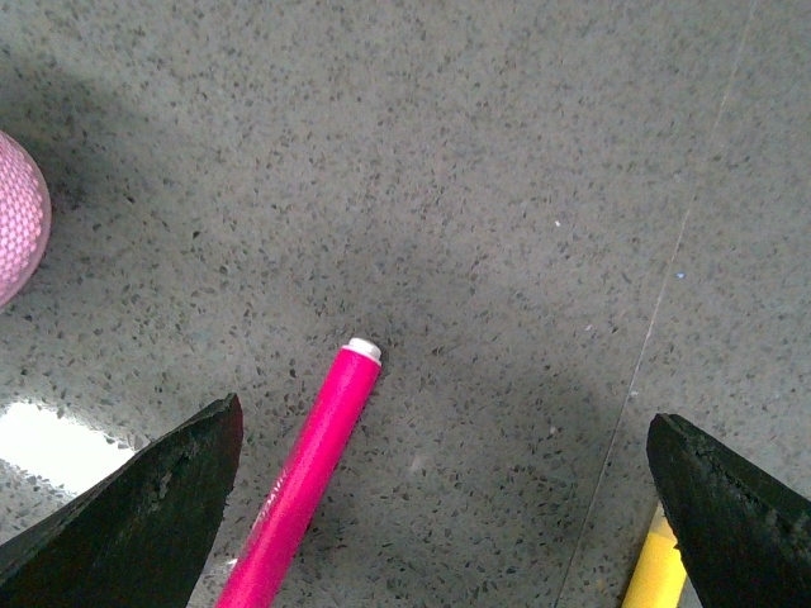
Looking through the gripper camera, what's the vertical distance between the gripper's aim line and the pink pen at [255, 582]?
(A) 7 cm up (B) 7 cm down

B

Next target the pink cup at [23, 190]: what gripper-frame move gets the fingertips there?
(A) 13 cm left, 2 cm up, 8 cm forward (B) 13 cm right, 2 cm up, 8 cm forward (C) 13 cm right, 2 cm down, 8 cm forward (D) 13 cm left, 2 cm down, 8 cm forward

A

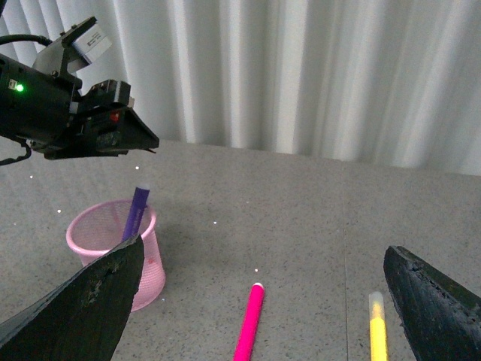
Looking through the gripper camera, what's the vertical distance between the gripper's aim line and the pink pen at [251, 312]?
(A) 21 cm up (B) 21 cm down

B

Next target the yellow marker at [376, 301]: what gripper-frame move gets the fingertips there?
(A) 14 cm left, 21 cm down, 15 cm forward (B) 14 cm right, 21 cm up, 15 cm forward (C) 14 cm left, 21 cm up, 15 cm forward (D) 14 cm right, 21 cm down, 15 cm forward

D

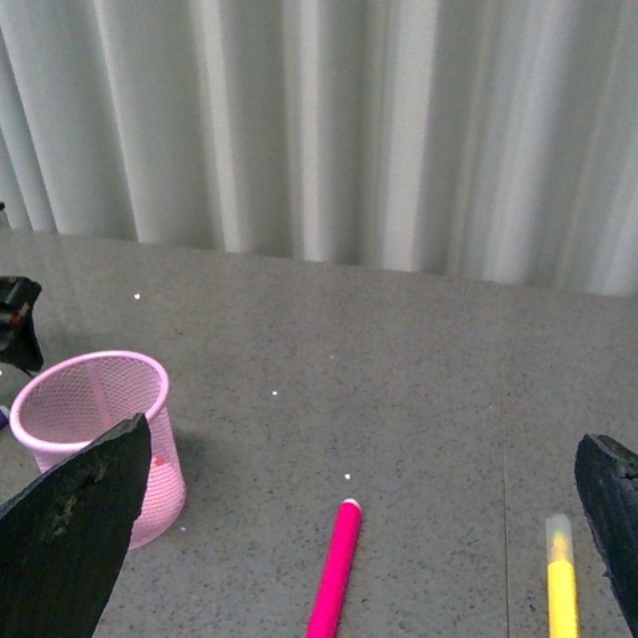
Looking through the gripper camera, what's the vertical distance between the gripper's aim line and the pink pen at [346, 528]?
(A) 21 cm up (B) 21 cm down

B

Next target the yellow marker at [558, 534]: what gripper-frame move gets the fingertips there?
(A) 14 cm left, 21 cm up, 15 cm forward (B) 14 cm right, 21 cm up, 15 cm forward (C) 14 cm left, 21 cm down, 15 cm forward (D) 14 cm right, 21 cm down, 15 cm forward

D

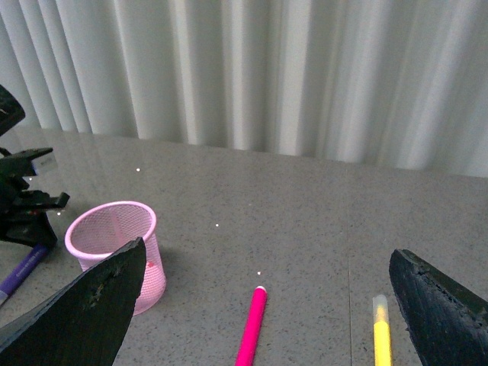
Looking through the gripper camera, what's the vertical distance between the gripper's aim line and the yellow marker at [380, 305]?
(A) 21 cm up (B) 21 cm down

B

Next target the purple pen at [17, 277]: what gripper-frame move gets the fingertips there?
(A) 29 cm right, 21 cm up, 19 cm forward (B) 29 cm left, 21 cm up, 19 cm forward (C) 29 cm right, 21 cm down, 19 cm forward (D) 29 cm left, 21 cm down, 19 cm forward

D

